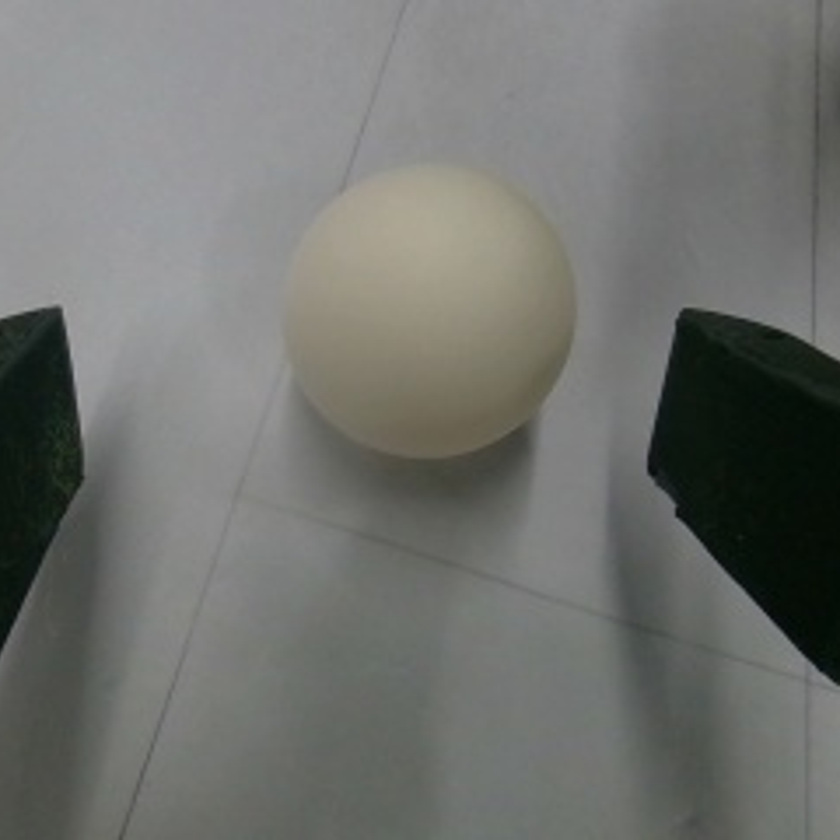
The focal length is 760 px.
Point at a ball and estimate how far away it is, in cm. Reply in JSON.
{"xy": [432, 309], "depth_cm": 8.9}
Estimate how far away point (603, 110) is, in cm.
15.8
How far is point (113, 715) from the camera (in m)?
0.099
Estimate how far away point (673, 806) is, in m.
0.107
